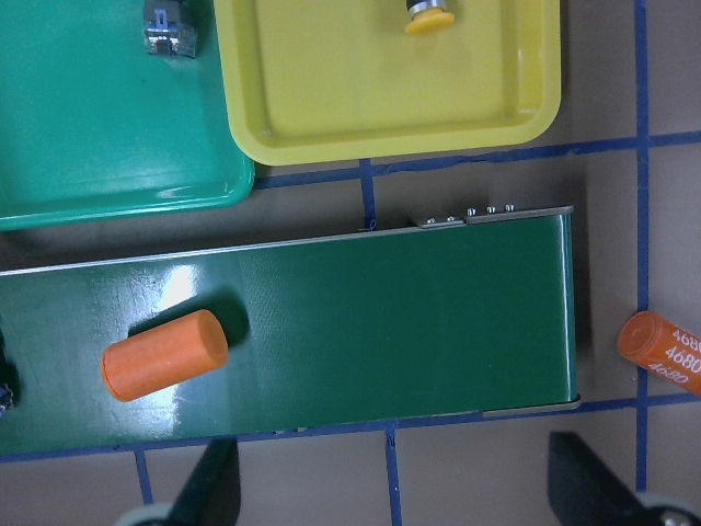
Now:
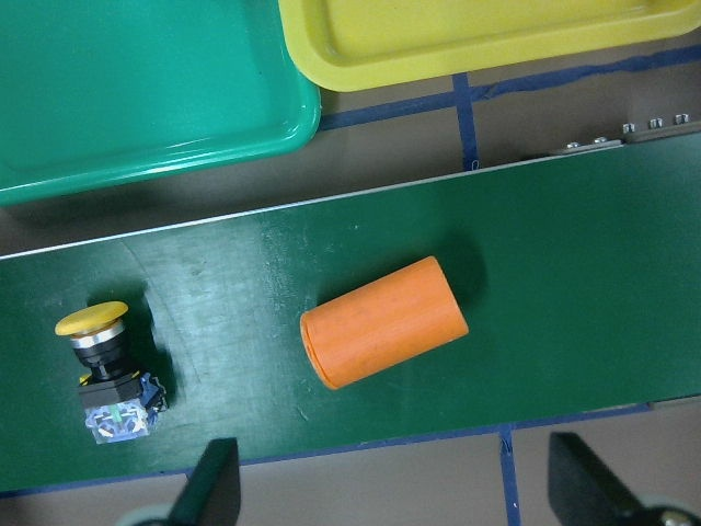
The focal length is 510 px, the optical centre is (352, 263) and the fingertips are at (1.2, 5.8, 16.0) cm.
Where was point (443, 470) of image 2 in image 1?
[340, 458]
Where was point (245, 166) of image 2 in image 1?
[193, 214]
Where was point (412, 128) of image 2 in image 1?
[326, 193]
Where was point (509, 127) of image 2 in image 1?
[400, 197]
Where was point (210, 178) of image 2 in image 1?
[165, 221]
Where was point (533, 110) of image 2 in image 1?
[419, 185]
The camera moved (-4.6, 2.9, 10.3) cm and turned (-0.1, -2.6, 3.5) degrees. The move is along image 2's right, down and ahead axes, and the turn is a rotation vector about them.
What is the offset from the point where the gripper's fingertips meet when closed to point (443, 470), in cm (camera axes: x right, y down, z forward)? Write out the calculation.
Same point in image 1: (340, 458)
Lens distortion: small
With the camera's turn undone = (340, 458) rotated by (0.1, 2.6, -3.5) degrees = (375, 457)
Disparity in x = 375 − 443 = -68 px
Pixels from centre = 375 − 352 = 23 px
Depth = (focal length × move right − pixels from centre × move ahead) ÷ disparity = (510 × (-4.6) − 23 × 10.3) ÷ (-68) = (-2346 − 236.9) ÷ (-68) = -2582.9 ÷ (-68) = 38.0 cm
Right of the camera = (x − centre x) × depth ÷ focal length = (443 − 352) × 38.0 ÷ 510 = 6.8 cm
Down from the camera = (y − centre y) × depth ÷ focal length = (470 − 263) × 38.0 ÷ 510 = 15.4 cm
From the fingertips = (right, down, depth) − fingertips = (6.8, 15.4, 38.0) − (1.2, 5.8, 16.0) = (5.6, 9.6, 22.0) cm
Between the fingers? no
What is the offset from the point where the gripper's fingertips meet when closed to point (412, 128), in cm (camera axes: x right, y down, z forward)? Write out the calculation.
Same point in image 1: (326, 193)
Lens distortion: small
With the camera's turn undone = (326, 193) rotated by (0.1, 2.6, -3.5) degrees = (345, 193)
Disparity in x = 345 − 412 = -67 px
Pixels from centre = 345 − 352 = -7 px
Depth = (focal length × move right − pixels from centre × move ahead) ÷ disparity = (510 × (-4.6) − (-7) × 10.3) ÷ (-67) = (-2346 − (-72.1)) ÷ (-67) = -2273.9 ÷ (-67) = 33.9 cm
Right of the camera = (x − centre x) × depth ÷ focal length = (412 − 352) × 33.9 ÷ 510 = 4.0 cm
Down from the camera = (y − centre y) × depth ÷ focal length = (128 − 263) × 33.9 ÷ 510 = -9.0 cm
From the fingertips = (right, down, depth) − fingertips = (4.0, -9.0, 33.9) − (1.2, 5.8, 16.0) = (2.8, -14.8, 17.9) cm
Between the fingers? no
